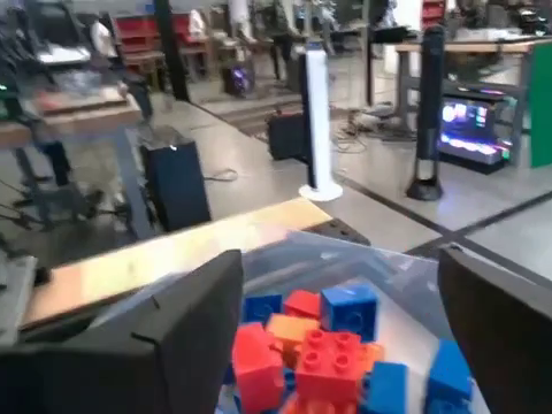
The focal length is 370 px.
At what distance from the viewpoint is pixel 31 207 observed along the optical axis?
2.390 m

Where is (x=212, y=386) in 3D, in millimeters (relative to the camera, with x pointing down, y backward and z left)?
(41, -85, 14)

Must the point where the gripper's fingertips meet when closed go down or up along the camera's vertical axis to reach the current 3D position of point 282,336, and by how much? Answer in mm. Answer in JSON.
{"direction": "down", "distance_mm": 60}

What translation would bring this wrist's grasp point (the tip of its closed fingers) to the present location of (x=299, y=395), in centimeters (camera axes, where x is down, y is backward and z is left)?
(7.9, -8.4, 0.5)

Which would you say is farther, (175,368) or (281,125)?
(281,125)

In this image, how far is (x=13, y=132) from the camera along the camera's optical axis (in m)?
1.274

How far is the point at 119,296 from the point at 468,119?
9.014 feet

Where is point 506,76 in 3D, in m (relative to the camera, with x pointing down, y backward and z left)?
(-0.911, -2.490, -1.610)

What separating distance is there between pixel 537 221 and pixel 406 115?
71.33 inches

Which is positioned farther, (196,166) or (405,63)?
(405,63)

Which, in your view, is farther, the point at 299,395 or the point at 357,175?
the point at 357,175

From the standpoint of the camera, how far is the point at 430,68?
78.93 inches

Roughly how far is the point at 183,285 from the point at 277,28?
489.2cm

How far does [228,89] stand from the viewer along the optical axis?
5.249m

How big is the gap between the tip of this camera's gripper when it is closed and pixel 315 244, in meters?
0.160

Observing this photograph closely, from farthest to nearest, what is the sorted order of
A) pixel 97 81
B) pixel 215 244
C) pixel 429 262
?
pixel 97 81, pixel 215 244, pixel 429 262

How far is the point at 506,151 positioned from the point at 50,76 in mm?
2815

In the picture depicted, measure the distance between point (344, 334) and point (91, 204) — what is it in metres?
2.285

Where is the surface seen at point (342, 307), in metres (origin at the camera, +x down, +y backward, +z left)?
(0.060, -0.221, -0.040)

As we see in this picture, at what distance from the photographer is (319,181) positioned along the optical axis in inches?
92.35

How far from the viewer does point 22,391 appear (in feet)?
0.121

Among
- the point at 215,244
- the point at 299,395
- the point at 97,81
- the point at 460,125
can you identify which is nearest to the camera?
the point at 299,395

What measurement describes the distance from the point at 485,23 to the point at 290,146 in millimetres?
1764

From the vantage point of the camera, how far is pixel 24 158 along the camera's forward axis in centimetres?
229.7

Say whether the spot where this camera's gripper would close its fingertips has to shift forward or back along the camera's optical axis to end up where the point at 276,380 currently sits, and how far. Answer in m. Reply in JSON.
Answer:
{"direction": "forward", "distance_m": 0.087}

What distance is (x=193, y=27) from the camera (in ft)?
16.104

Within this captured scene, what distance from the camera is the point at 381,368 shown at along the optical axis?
0.198 metres
